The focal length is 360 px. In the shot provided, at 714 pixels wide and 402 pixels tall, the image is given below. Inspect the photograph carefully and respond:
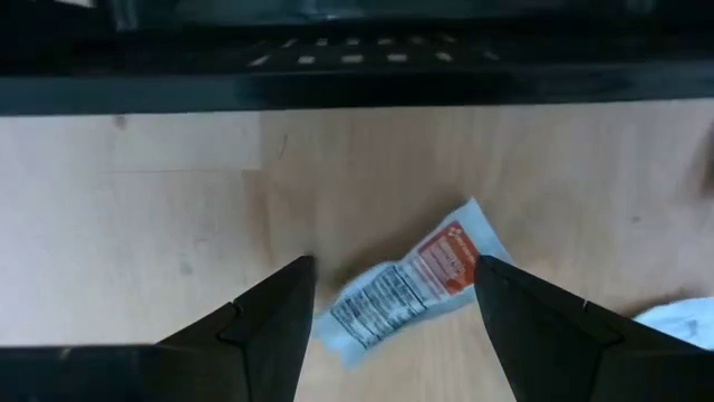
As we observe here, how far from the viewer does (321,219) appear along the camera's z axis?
0.103 m

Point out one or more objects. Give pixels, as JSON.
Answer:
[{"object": "black tray", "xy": [358, 56]}]

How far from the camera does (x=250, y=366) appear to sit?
0.201 ft

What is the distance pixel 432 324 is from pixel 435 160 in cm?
5.3

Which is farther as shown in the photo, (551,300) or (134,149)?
(134,149)

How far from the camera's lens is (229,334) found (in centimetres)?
6.2

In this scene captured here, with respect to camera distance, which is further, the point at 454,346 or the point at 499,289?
the point at 454,346

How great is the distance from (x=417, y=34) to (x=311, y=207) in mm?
52

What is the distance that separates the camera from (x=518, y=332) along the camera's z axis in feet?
0.269

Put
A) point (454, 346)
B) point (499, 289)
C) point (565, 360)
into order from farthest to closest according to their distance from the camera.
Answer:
point (454, 346) → point (499, 289) → point (565, 360)

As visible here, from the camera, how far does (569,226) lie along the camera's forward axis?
105 millimetres

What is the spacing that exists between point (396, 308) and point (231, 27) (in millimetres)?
88

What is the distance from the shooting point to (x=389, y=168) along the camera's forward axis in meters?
0.099

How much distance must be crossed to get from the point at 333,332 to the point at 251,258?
3.4 centimetres

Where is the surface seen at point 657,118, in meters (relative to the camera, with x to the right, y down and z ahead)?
(0.080, -0.023, 0.096)

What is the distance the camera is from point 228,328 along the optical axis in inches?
2.51

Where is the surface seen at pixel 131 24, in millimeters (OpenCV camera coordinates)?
(-55, -43, 86)

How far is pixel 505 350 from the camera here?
0.088m
